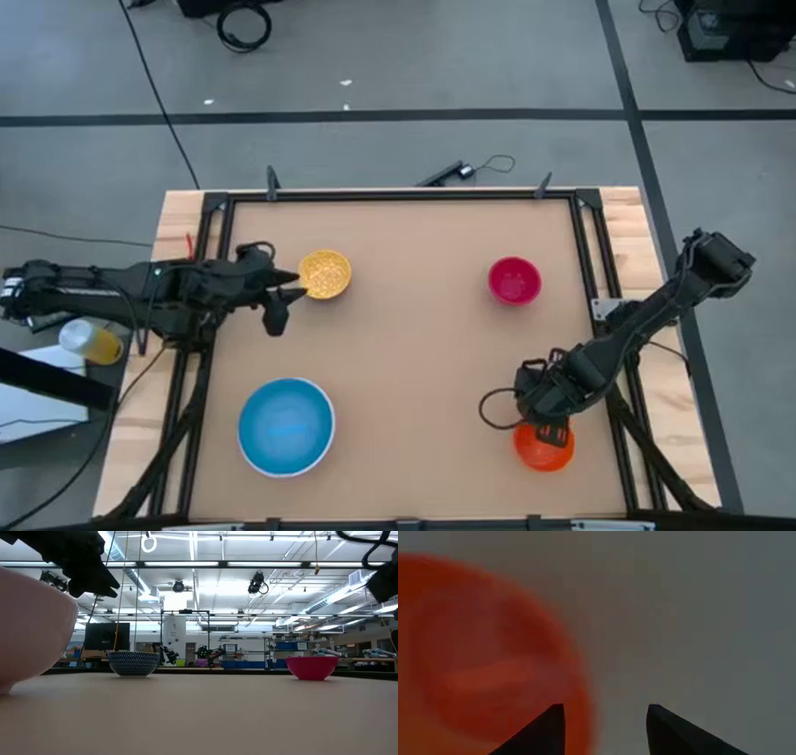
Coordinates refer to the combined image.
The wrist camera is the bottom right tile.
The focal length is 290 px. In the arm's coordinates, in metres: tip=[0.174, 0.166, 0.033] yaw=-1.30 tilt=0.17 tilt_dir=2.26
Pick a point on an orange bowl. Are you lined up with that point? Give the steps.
Orange bowl: pixel (436, 671)
Going straight down, the gripper lands at: (611, 670)
Offset right in the picture ≈ -0.089 m
Offset up in the picture ≈ -0.003 m
Picture right, in the arm's axes = (cos(yaw), sin(yaw)) = (cos(-1.30), sin(-1.30)) = (0.267, -0.964)
Picture up, in the arm's axes = (-sin(yaw), cos(yaw)) = (0.964, 0.267)
Move = offset right * picture right + offset up * picture up = -0.089 * (0.267, -0.964) + (-0.003) * (0.964, 0.267) = (-0.027, 0.085) m
New position = tip + move = (0.174, 0.166) + (-0.027, 0.085) = (0.147, 0.251) m
Length of the move = sqrt((-0.027)^2 + 0.085^2) = 0.089 m
Lined up (within 0.02 m)? 0.089 >= 0.02, so no
